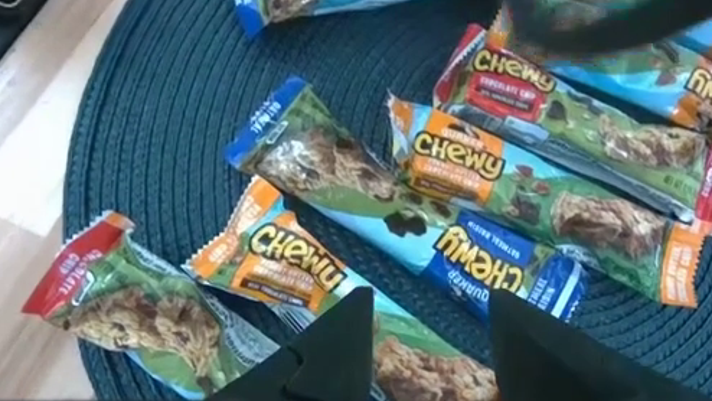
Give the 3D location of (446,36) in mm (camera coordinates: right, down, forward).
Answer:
(41, -74, 214)

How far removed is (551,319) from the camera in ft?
0.274

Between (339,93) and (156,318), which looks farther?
(339,93)

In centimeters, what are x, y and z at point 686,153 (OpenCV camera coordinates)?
(13.2, -1.9, 17.9)

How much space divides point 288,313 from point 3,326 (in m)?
0.098

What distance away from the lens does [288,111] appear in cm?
18.0

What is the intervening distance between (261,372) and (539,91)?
6.32 inches

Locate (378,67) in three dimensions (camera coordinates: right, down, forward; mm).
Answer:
(10, -57, 205)

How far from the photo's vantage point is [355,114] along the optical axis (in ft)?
0.645

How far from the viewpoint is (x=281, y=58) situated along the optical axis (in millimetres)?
204

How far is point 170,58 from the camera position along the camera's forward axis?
7.96 inches

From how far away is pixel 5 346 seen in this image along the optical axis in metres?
0.166

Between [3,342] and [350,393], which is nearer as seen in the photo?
[350,393]

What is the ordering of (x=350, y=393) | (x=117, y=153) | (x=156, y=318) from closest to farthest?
(x=350, y=393) → (x=156, y=318) → (x=117, y=153)

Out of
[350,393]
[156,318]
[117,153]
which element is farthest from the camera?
[117,153]

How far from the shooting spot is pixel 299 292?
0.166 m

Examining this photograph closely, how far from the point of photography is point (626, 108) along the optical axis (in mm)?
199

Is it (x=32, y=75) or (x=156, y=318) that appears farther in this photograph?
(x=32, y=75)

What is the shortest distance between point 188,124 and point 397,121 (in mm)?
84

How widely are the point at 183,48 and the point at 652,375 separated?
0.666 ft

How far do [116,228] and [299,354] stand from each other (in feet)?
0.384

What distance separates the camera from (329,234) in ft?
0.596

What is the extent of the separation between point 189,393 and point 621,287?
0.546 feet
